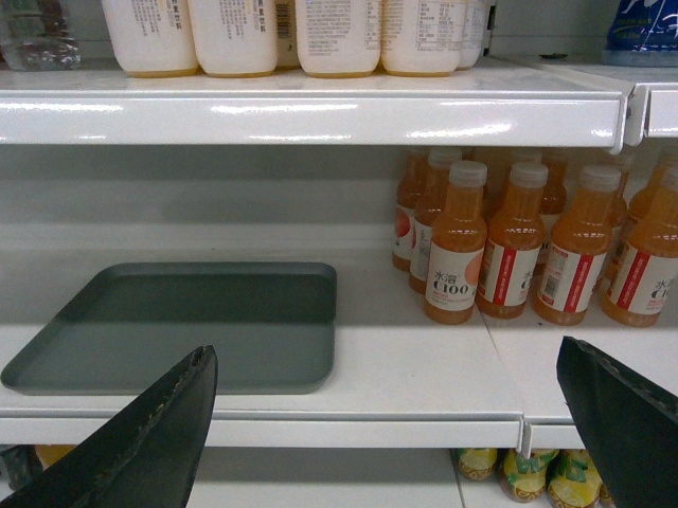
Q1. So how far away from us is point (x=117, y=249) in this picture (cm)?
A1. Around 70.5 centimetres.

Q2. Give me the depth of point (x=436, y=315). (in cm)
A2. Somewhere near 53.9 centimetres.

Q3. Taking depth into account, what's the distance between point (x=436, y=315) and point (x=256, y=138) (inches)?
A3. Around 13.6 inches.

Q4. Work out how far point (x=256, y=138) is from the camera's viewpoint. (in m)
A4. Estimated at 0.281 metres.

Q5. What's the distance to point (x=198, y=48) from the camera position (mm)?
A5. Close to 327 millimetres.

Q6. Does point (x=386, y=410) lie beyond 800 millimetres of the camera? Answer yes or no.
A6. No

